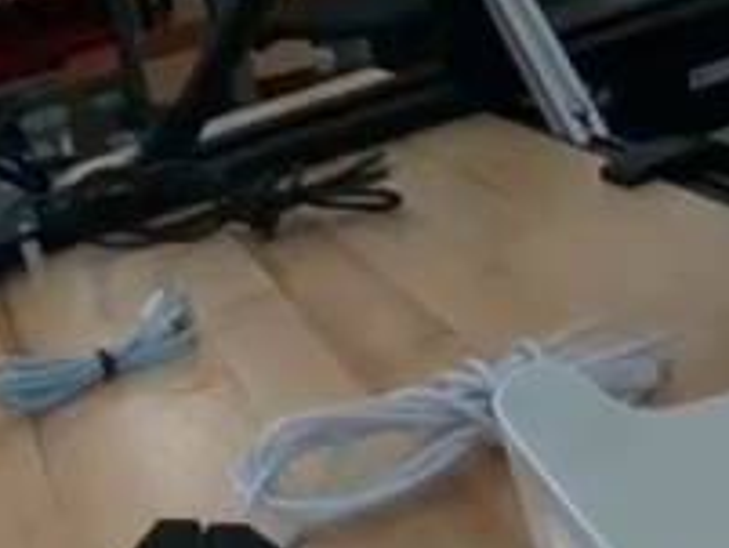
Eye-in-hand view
* **the spot at (x=629, y=212) rearward offset from the spot at (x=451, y=324) (mm):** 83
* **sensor-to-spot at (x=219, y=433) distance (mm):** 482
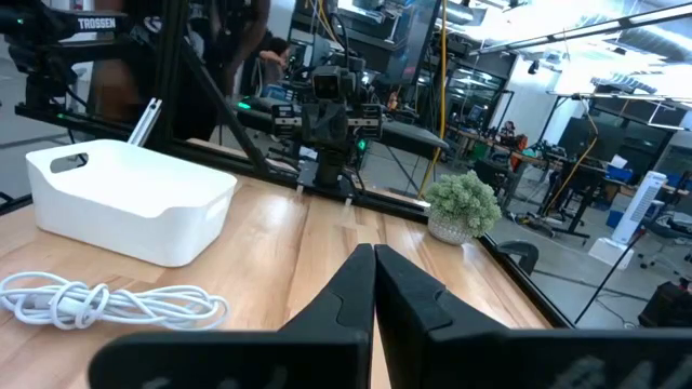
* **the spot at (x=237, y=239) rearward offset from the spot at (x=39, y=206) (mm):** 119
* **sensor-to-spot at (x=41, y=89) distance (mm):** 692
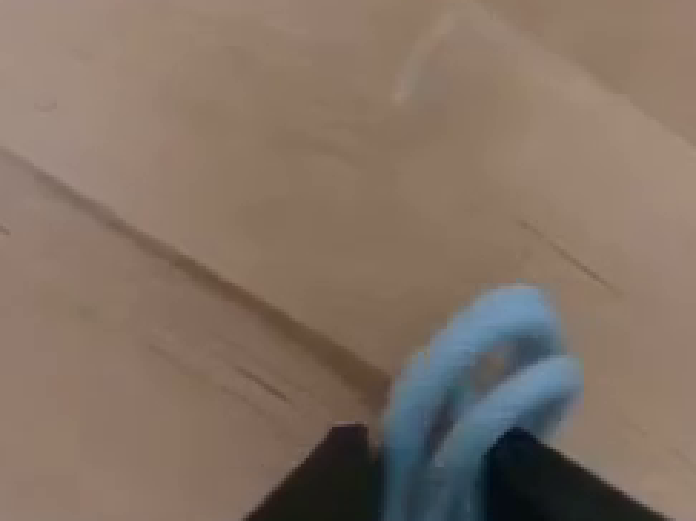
* **the spot at (x=399, y=127) rearward offset from the spot at (x=568, y=519) (mm):** 47
* **sensor-to-spot at (x=52, y=322) distance (mm):** 124
